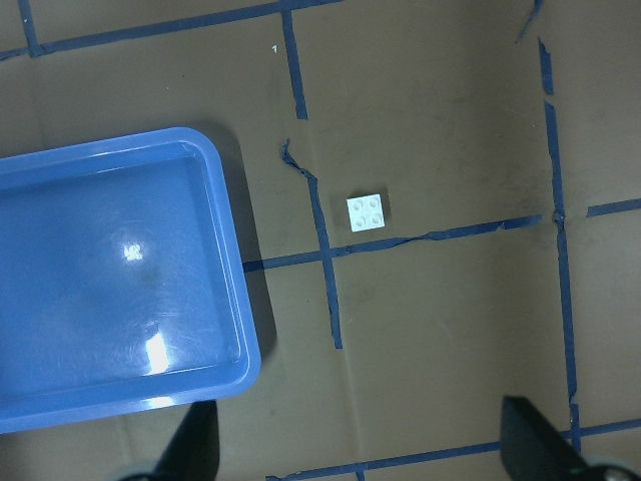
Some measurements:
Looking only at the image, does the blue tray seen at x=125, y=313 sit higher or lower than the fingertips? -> higher
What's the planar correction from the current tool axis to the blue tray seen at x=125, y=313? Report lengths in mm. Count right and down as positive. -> [-217, 47]
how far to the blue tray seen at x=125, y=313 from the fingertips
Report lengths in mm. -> 387
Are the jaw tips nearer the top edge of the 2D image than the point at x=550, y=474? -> yes
